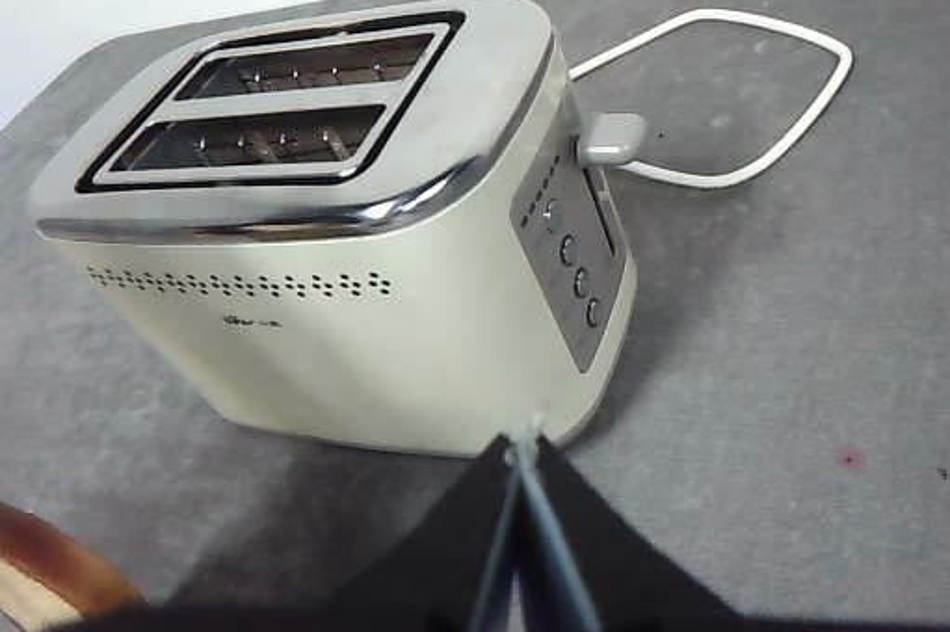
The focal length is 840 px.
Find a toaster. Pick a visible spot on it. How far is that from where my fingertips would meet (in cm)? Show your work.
Where the fingertips would meet: pixel (534, 448), depth ≈ 13.4 cm
Toaster: pixel (326, 242), depth ≈ 30.8 cm
Forward = object depth - fingertip depth = 30.8 - 13.4 = 17.4 cm
Right of the fingertips ≈ -7.7 cm
Down from the fingertips ≈ -4.2 cm
Distance = √(forward² + right² + down²) = √(17.4² + (-7.7)² + (-4.2)²) = 19.5 cm
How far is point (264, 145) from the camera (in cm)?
38.9
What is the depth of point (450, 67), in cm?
34.9
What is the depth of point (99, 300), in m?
0.655
